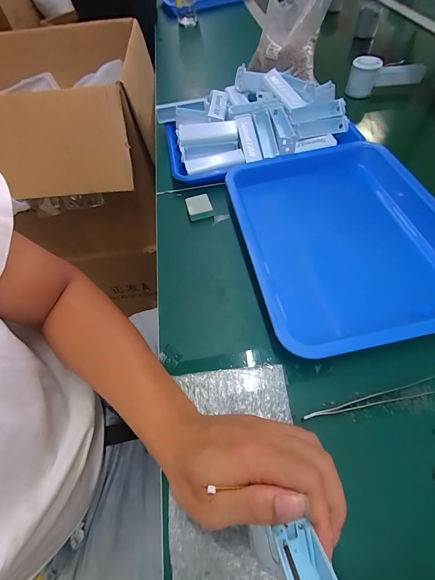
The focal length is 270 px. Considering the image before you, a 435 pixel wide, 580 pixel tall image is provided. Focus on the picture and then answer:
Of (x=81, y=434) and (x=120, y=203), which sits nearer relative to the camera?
(x=81, y=434)

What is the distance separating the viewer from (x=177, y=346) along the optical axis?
31.6 centimetres

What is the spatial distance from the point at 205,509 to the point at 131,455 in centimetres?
26.3

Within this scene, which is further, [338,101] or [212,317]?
[338,101]

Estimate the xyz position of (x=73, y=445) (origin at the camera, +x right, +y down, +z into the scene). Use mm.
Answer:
(-151, 163, 284)

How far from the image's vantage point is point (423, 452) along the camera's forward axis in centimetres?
24.1

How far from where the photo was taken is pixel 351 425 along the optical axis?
256 millimetres

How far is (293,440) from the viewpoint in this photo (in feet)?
0.650

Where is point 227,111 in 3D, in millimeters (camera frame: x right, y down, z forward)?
(19, -321, 486)

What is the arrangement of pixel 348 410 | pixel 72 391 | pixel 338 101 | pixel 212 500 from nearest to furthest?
pixel 212 500, pixel 348 410, pixel 72 391, pixel 338 101

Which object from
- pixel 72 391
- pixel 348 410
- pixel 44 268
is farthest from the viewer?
pixel 72 391

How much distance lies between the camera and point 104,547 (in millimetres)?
328

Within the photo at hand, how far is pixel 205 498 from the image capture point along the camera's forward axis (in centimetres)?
17.6

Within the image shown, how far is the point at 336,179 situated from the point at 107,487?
581mm

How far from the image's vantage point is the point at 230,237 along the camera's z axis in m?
0.381

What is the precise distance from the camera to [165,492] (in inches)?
9.40

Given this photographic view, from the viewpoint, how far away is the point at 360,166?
0.440 m

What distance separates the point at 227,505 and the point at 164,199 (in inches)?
17.04

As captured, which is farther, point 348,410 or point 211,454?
point 348,410

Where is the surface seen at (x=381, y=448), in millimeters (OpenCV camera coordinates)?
(152, 146, 245)

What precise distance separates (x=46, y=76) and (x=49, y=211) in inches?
18.56

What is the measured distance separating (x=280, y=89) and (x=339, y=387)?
510mm

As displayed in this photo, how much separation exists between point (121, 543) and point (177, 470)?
24.0cm
